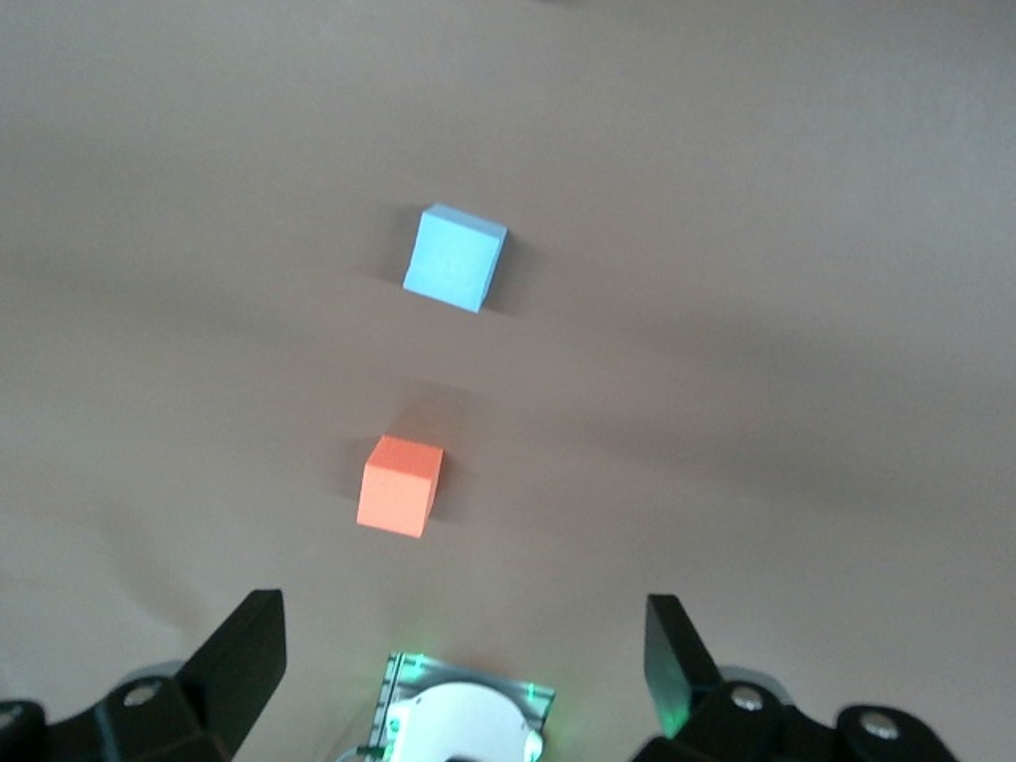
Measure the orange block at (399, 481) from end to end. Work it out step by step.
Real span ≈ 8.3 cm
Edge pixels: (389, 529), (409, 441)
Span in the image = √((409 − 389)² + (529 − 441)²) = 90 px
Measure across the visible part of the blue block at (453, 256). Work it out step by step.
Real span ≈ 6.0 cm
Edge pixels: (416, 244), (492, 270)
Span in the image = √((492 − 416)² + (270 − 244)²) = 80 px
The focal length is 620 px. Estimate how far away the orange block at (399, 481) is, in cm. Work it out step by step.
Distance from the camera = focal length × real span / span in the image = 620 × 8.3 / 90 = 57.2 cm
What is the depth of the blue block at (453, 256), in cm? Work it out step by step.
Distance from the camera = focal length × real span / span in the image = 620 × 6.0 / 80 = 46.5 cm
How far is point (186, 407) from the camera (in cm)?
59.2
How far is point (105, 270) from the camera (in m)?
0.545
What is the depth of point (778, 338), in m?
0.527
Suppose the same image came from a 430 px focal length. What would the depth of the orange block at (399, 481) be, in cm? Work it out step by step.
Distance from the camera = focal length × real span / span in the image = 430 × 8.3 / 90 = 39.7 cm
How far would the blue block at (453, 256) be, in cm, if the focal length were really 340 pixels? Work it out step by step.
Distance from the camera = focal length × real span / span in the image = 340 × 6.0 / 80 = 25.5 cm
